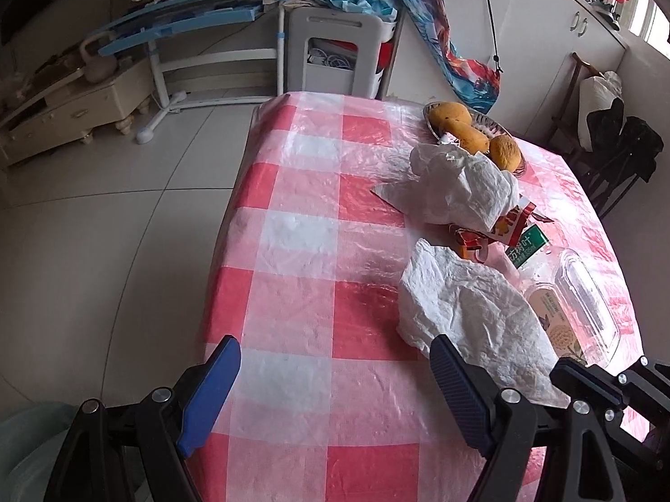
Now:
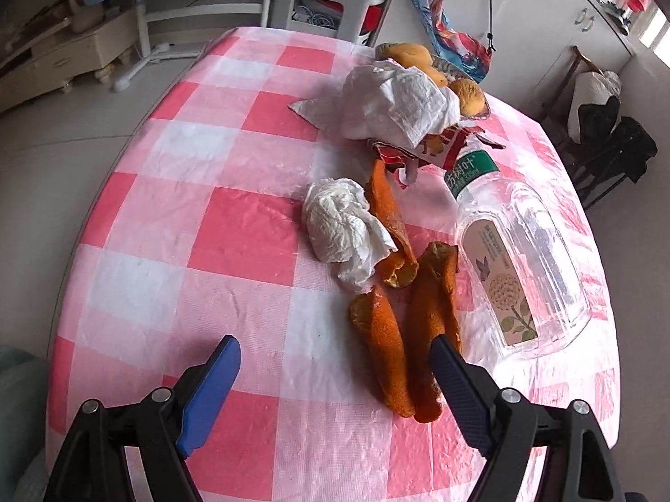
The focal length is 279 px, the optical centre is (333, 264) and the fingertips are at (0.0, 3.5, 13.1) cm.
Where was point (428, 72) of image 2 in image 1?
[477, 141]
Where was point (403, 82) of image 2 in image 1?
[474, 170]
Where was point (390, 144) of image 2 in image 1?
[469, 229]
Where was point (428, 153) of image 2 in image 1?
[496, 233]
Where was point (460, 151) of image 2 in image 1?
[522, 231]
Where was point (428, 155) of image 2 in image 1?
[496, 234]
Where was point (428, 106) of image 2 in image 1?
[497, 194]
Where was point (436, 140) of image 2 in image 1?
[503, 222]
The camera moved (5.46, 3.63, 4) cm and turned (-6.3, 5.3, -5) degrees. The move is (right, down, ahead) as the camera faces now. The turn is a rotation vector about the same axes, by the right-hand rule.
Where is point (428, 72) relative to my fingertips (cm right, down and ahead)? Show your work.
Same point in image 1: (477, 141)
Lens distortion: too large to triangulate
Depth by eye: about 22.2 cm
Right of the camera: about 9.7 cm
Down from the camera: about -19.7 cm
Offset = (right, down, depth) - fingertips = (9.7, -19.7, 22.2) - (0.0, 3.5, 13.1) = (9.7, -23.2, 9.1) cm
Is that point where the fingertips would close? no
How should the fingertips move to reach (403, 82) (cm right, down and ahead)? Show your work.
Same point in image 1: (474, 170)
Lens distortion: too large to triangulate
Depth by eye: about 15.3 cm
Right of the camera: about 4.7 cm
Down from the camera: about -12.3 cm
Offset = (right, down, depth) - fingertips = (4.7, -12.3, 15.3) - (0.0, 3.5, 13.1) = (4.7, -15.8, 2.2) cm
Is that point where the fingertips would close? no
